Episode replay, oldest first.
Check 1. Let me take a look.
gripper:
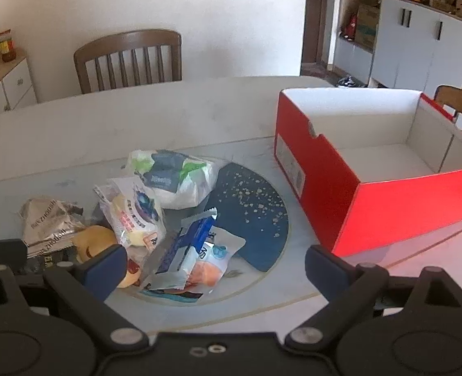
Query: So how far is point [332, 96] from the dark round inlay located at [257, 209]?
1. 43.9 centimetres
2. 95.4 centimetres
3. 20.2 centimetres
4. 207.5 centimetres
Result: 3.
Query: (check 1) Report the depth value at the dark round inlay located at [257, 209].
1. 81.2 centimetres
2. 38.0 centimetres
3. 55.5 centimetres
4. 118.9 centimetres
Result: 2.
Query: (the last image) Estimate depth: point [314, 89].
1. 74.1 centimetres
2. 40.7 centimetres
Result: 2.
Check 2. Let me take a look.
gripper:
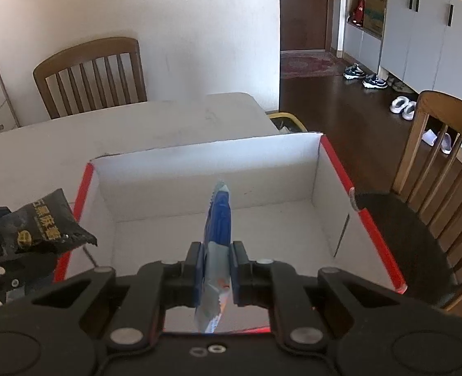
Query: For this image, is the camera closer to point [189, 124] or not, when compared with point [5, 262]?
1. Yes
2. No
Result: 2.
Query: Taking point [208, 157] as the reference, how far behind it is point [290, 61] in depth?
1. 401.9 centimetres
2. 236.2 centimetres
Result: 2.
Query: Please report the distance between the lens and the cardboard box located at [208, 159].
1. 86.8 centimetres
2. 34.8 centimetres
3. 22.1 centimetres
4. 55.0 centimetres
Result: 2.
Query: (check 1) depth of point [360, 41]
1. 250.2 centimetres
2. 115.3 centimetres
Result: 1.
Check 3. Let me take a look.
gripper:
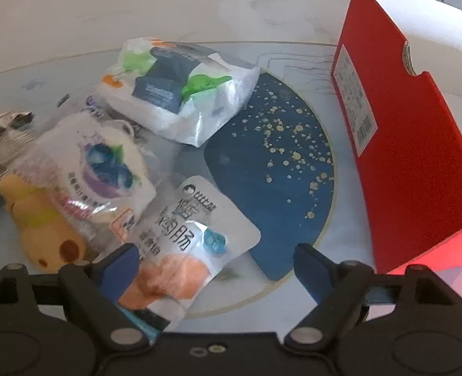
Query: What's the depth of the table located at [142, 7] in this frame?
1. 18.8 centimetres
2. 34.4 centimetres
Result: 2.
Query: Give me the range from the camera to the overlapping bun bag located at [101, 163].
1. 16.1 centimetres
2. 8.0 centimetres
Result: 1.
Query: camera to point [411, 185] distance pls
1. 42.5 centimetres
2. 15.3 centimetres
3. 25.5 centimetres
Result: 2.
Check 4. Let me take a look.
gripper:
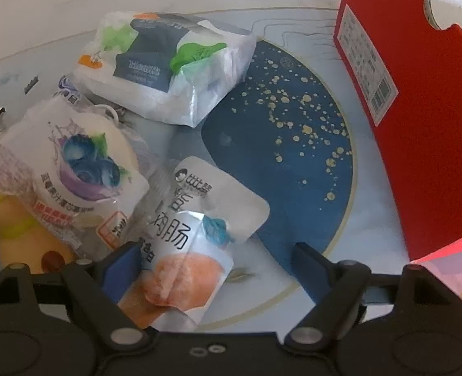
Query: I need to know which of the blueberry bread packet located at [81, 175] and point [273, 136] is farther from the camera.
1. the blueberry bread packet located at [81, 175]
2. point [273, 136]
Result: 2.
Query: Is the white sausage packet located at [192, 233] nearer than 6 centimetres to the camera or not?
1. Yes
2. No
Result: 2.
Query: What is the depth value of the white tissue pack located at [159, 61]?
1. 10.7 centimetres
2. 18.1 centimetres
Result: 2.
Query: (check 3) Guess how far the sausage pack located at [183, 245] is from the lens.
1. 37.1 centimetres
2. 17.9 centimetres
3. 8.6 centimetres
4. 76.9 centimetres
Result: 2.
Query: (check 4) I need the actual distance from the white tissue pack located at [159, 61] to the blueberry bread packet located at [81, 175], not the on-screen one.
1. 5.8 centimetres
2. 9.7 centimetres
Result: 2.
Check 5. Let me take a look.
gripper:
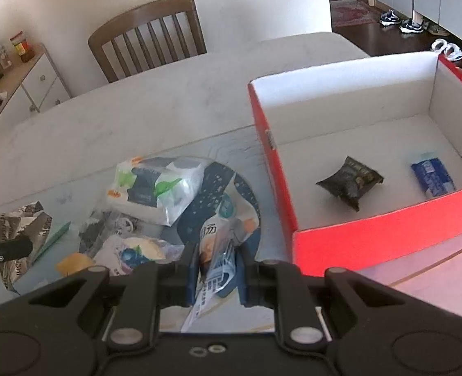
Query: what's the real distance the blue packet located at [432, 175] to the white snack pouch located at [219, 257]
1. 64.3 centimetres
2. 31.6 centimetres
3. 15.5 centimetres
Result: 2.
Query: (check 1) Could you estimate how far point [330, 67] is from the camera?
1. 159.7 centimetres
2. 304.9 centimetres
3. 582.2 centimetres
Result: 2.
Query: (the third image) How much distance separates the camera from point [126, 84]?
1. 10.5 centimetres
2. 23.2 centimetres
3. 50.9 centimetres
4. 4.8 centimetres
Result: 2.
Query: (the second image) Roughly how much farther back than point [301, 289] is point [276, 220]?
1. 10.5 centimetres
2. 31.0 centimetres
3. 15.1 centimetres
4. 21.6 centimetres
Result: 2.
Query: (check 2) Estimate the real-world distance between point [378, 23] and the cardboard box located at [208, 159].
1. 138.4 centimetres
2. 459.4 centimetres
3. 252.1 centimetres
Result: 3.
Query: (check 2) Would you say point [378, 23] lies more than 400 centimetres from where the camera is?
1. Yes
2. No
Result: 2.
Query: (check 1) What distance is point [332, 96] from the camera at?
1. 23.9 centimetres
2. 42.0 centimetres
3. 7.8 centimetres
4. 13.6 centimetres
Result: 2.
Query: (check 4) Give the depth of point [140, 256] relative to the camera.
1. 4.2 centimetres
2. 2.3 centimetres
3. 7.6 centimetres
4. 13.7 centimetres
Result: 4.
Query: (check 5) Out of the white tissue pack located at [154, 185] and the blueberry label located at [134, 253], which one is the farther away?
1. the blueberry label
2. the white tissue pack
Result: 2.
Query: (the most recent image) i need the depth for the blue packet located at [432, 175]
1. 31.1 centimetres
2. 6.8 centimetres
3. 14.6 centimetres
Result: 1.
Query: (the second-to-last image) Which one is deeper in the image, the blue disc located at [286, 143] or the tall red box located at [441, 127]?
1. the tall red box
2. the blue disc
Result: 2.
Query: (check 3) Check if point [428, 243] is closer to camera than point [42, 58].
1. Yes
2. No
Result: 1.
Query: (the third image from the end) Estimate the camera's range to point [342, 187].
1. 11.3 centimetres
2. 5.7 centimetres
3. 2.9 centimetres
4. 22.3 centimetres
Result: 4.
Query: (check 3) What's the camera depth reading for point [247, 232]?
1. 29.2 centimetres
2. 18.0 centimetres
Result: 2.
